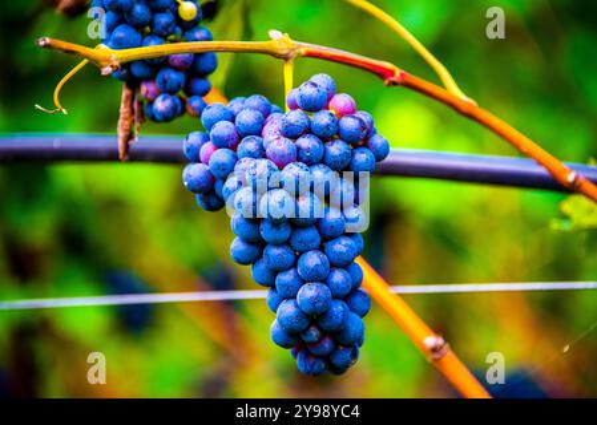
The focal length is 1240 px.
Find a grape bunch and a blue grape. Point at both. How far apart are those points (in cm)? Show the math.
Grape bunch: at (294, 210), depth ≈ 52.7 cm
Blue grape: at (314, 298), depth ≈ 52.6 cm
Gap in the image plane ≈ 3.8 cm
Depth gap = 52.7 − 52.6 = 0.1 cm
Distance = √(gap in the image plane² + depth gap²) = √(3.8² + 0.1²) = 3.8 cm
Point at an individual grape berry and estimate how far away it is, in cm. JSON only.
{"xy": [277, 205], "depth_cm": 52.0}
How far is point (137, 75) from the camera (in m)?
0.646
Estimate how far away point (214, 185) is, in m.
0.566
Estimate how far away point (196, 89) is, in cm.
65.7
